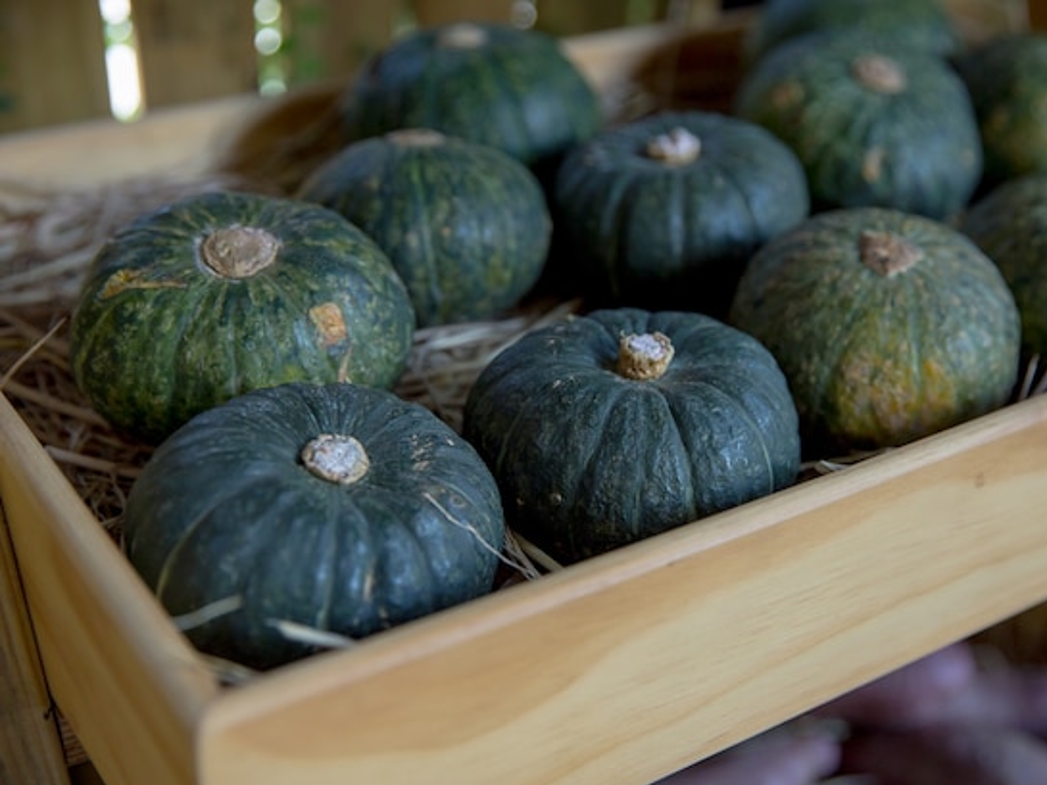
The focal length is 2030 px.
Compare the squash stem near 239,252 with the kabocha squash near 312,519: which one is closer to the camera?
The kabocha squash

Along the viewing direction, how far away is point 625,613? Report lengths in cm.
Roughly 86.2 centimetres

how far is the kabocha squash near 312,519 from the squash stem near 239,252 in real life
Report lengths in cm.
Roughly 19.0 centimetres

Camera distance of point 429,306? Report lengths in cm.
Roughly 114.8 centimetres

Does point 648,246 fall at a range of less than 220 centimetres from the camera? Write 1 for yes and 0 for no.
1

what is distance of point 723,158 to the camera
Report lengths in cm.
Roughly 118.4 centimetres

